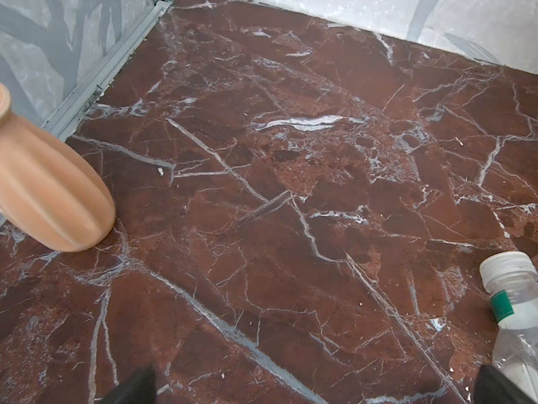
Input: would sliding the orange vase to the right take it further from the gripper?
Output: No
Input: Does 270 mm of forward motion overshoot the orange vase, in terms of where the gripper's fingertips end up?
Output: Yes
